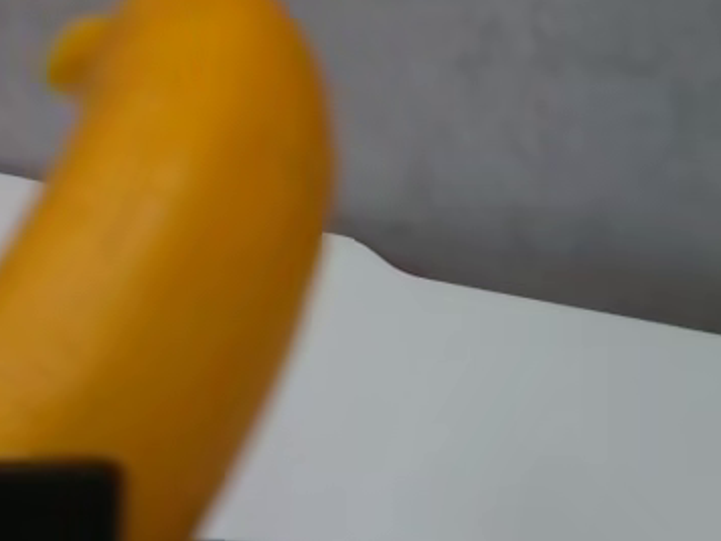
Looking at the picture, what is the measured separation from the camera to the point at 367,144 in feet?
2.017

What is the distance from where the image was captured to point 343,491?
1.506 feet

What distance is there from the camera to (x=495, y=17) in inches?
21.36

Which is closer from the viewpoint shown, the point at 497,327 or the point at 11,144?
the point at 497,327

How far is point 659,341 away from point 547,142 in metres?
0.103

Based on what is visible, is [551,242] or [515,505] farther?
[551,242]

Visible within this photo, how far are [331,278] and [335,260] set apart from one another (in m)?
0.018

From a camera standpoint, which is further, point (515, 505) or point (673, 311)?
point (673, 311)

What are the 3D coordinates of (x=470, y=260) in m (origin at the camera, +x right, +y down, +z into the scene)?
(0.055, -0.005, 0.620)

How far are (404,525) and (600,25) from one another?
0.226 metres

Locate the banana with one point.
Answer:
(158,313)

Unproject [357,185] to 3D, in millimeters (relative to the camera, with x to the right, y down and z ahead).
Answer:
(-2, -44, 632)

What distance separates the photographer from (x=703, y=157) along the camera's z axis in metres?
0.528

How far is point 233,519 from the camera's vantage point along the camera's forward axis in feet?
1.478

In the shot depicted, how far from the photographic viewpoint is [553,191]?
574 mm

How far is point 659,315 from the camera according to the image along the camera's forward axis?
1.901 feet

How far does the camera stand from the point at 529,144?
22.34 inches

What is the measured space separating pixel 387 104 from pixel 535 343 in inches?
5.57
